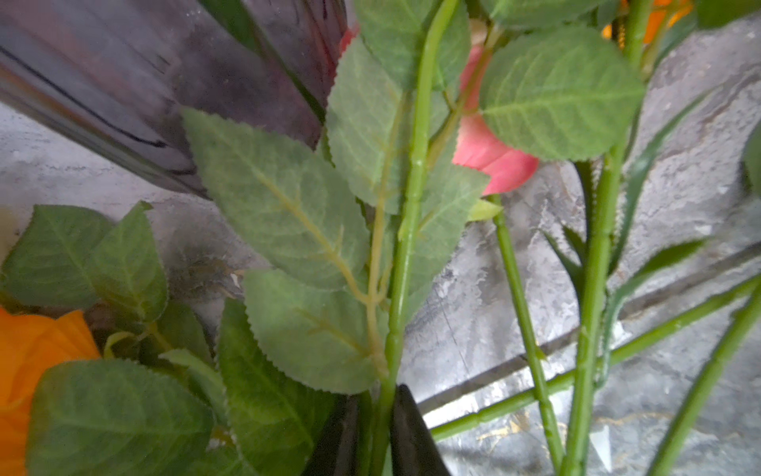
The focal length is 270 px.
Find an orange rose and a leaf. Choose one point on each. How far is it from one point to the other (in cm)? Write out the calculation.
Orange rose: pixel (67, 338), depth ≈ 10.0 cm
Leaf: pixel (561, 88), depth ≈ 7.1 cm
Difference across the image ≈ 18.0 cm
Depth difference = 10.0 − 7.1 = 2.9 cm
Straight-line distance = √(difference across the image² + depth difference²) = √(18.0² + 2.9²) = 18.2 cm
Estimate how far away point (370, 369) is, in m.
0.080
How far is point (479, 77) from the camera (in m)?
0.078
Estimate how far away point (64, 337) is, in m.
0.099
